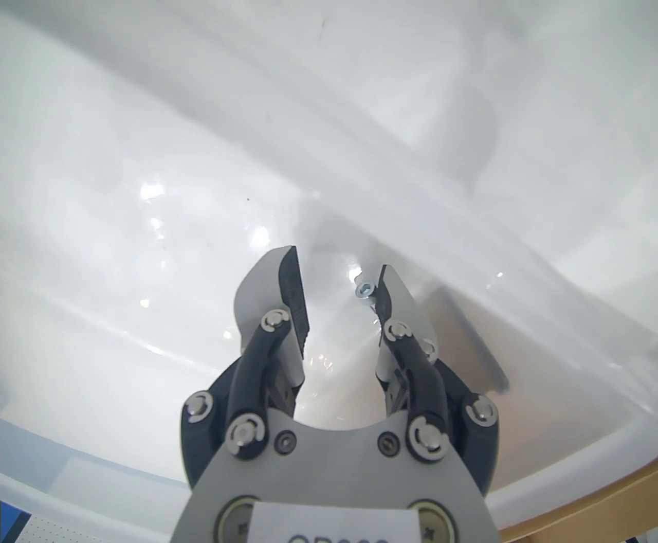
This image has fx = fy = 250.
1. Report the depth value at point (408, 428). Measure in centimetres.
6.1 cm
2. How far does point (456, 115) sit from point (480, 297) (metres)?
0.100 m
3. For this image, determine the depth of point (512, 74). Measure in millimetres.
95 mm
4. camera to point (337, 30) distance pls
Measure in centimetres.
8.8 cm
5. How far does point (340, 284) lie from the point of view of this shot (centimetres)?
14.2 cm
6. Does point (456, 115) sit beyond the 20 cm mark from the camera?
No
